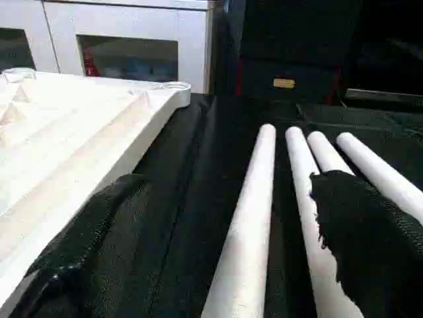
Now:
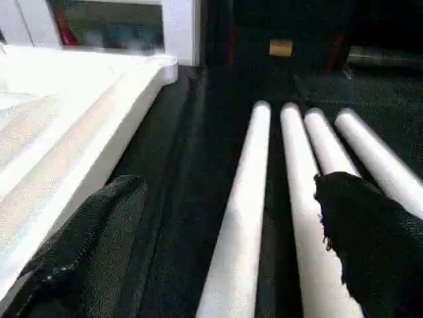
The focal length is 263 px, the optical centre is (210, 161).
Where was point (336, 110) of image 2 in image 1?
[337, 133]
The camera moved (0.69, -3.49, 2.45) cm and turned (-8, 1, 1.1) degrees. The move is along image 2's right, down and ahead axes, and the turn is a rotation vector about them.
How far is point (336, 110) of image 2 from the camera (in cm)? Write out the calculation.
Match in image 1: (337, 133)
Lens distortion: small
With the camera's turn undone = (337, 133) rotated by (8, -1, -1.1) degrees = (334, 93)
Disparity in y = 93 - 110 = -17 px
Pixels from centre = 93 - 161 = -68 px
Depth = (focal length × move down - pixels from centre × move ahead) / disparity = (263 × (-3.49) - (-68) × 2.45) / (-17) = (-917.87 - (-166.6)) / (-17) = -751.27 / (-17) = 44.2 cm
